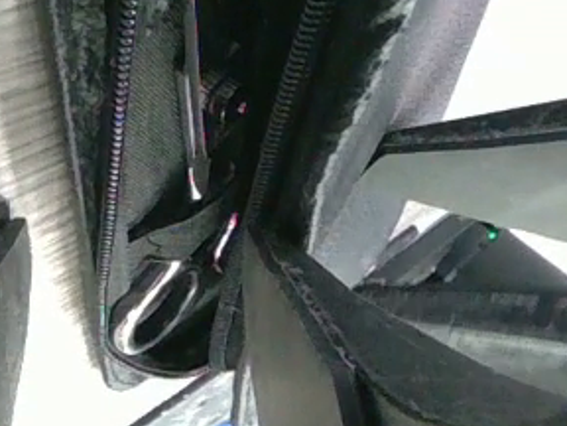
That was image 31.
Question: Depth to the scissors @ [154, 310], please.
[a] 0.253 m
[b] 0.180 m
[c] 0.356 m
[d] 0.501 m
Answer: b

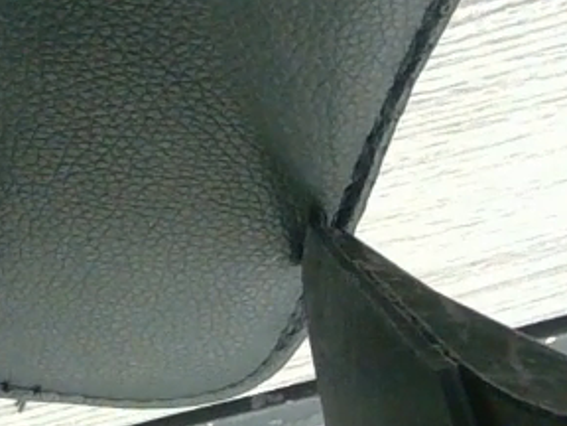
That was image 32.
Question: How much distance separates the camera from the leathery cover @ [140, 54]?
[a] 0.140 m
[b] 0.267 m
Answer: a

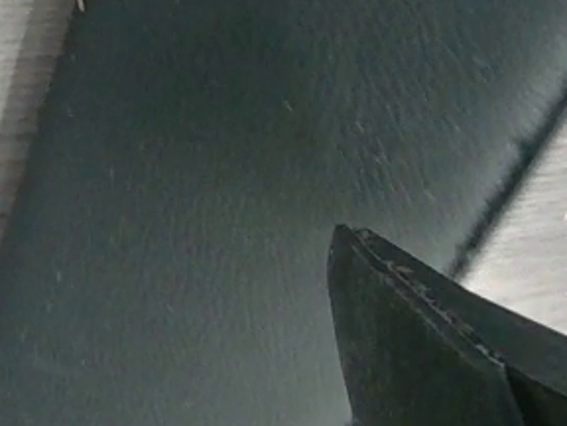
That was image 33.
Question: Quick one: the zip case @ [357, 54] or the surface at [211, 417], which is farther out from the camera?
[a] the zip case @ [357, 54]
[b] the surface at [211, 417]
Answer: b

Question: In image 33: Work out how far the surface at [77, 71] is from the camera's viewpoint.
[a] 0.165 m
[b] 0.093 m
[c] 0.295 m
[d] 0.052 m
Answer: a

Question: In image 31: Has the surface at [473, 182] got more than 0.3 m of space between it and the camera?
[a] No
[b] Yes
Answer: a

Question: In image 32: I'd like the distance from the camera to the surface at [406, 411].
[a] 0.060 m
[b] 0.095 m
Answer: b

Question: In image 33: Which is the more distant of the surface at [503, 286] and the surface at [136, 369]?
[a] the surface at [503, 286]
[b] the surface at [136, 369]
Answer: a

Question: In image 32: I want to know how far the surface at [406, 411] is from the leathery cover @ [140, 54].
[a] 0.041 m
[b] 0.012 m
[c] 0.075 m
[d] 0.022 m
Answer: c

